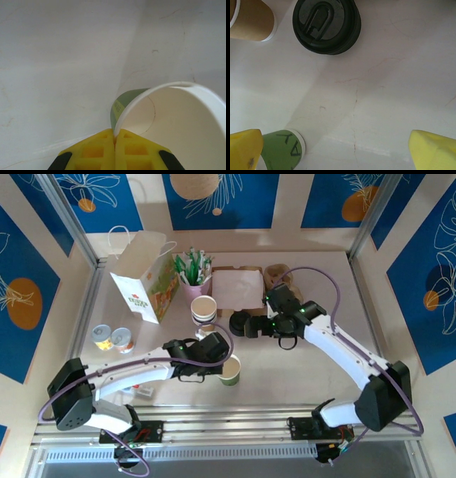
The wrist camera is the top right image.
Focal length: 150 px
In the gripper's forward direction, the gap from the tips to the black lids at (326, 21) measures 134 millimetres.
The fingertips would draw level with the green cup at (282, 154) after a forward move of 65 millimetres.
With the gripper as reference, the black lids at (326, 21) sit to the left.
Pointing the TCP at the black lids at (326, 21) means moving it in the image up.
To line the gripper up with the green cup at (282, 154), it needs to move 69 millimetres left.
